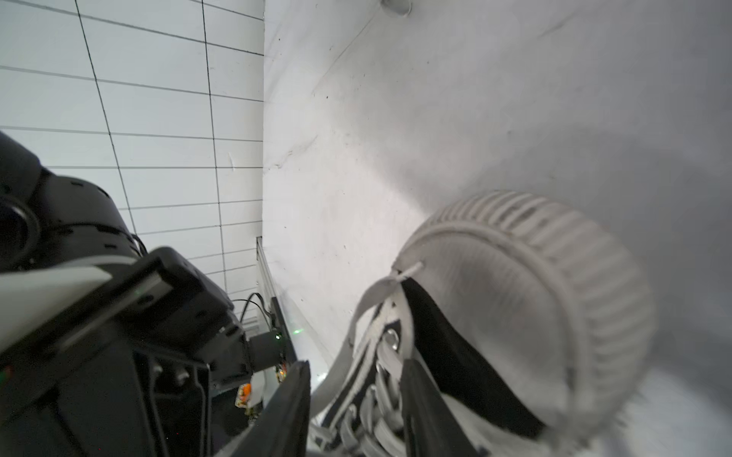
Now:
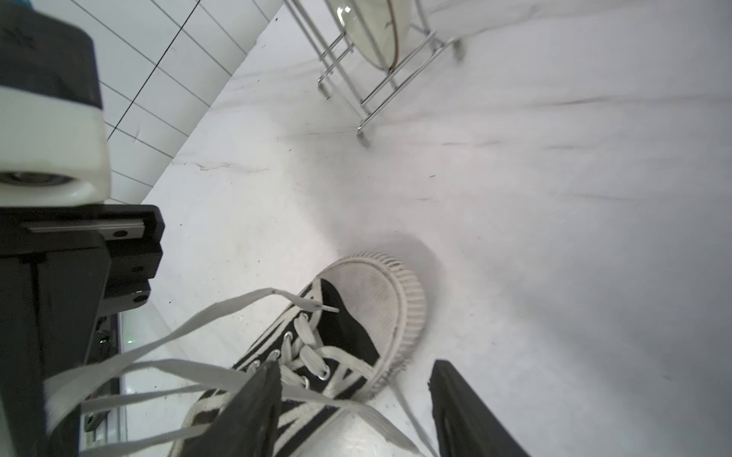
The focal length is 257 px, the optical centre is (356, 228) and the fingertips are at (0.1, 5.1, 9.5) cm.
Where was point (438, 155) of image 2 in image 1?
out of view
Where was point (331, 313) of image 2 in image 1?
[435, 332]
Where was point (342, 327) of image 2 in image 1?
[457, 357]
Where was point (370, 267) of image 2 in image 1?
[467, 238]
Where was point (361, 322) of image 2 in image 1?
[481, 350]
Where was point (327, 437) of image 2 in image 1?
out of view
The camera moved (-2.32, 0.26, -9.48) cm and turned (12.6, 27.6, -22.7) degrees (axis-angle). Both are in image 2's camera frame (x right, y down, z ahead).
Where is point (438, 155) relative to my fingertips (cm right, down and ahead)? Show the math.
Same point in image 1: out of view, so can't triangulate
Estimated depth ≈ 23.2 cm
Right of the camera ≈ 7.5 cm
Down from the camera ≈ -6.2 cm
Offset = (right, down, depth) - fingertips = (7.5, -6.2, 23.2) - (0.1, 5.1, 9.5) = (7.4, -11.3, 13.7) cm
Between the fingers? no
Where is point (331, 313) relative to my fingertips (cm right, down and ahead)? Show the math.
Same point in image 1: (435, 332)
Lens distortion: small
With the camera's turn undone = (435, 332) rotated by (-12.6, -27.6, 22.7) degrees = (247, 407)
Parallax in y = 407 - 313 = 94 px
Pixels from centre = 407 - 228 = 179 px
Depth = (focal length * move down - pixels from centre * move ahead) / parallax = (257 * 0.26 - 179 * (-9.48)) / 94 = (66.82 - (-1696.92)) / 94 = 1763.74 / 94 = 18.8 cm
Right of the camera ≈ -1.8 cm
Down from the camera ≈ 5.8 cm
Offset = (right, down, depth) - fingertips = (-1.8, 5.8, 18.8) - (0.1, 5.1, 9.5) = (-1.9, 0.7, 9.3) cm
Between the fingers? no
